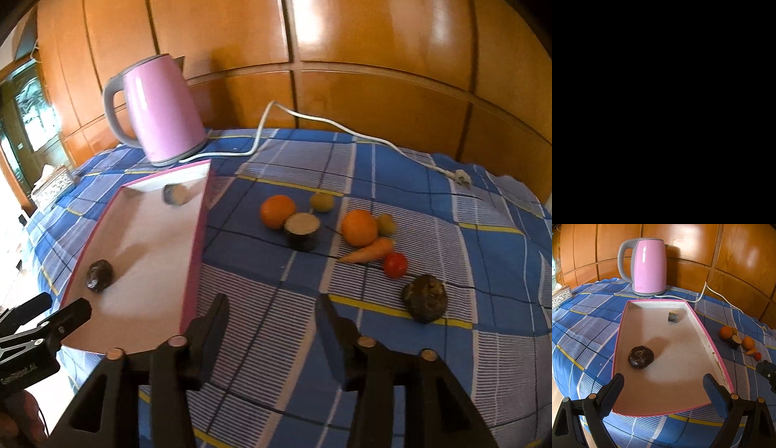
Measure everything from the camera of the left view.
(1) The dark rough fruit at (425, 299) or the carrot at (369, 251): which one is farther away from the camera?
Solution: carrot
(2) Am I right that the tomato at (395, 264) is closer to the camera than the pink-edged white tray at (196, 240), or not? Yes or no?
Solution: yes
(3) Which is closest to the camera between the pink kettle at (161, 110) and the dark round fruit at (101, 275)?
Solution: dark round fruit
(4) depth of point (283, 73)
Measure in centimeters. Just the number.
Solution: 39.9
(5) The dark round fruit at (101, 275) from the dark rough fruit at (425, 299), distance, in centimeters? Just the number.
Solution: 33.1
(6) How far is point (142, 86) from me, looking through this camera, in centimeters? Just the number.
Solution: 30.5
